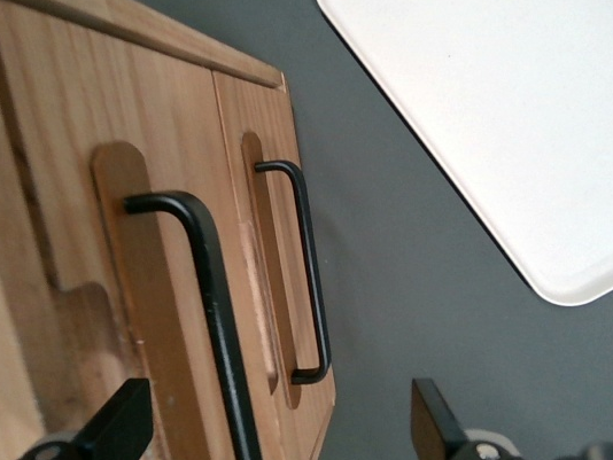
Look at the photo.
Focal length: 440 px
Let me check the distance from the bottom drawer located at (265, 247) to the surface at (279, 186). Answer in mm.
68
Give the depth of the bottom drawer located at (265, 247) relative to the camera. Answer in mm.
315
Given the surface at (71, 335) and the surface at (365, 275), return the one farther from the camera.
surface at (365, 275)
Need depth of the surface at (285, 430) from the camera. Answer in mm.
323
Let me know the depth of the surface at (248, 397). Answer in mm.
189
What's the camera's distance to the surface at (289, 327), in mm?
343
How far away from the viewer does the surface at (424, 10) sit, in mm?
382
